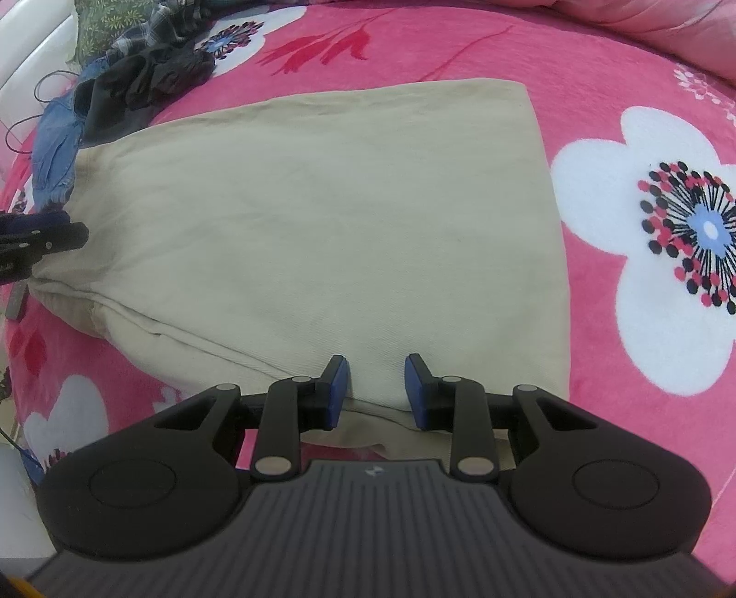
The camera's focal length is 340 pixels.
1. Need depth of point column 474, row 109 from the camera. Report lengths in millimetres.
191 mm from the camera.
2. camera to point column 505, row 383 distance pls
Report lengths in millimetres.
135 mm, roughly.
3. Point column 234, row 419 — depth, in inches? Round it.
I'd estimate 3 in.
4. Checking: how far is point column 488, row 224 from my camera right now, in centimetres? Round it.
It's about 16 cm away.
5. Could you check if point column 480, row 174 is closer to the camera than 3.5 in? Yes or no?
No.
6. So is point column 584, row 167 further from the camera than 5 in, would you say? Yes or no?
Yes.
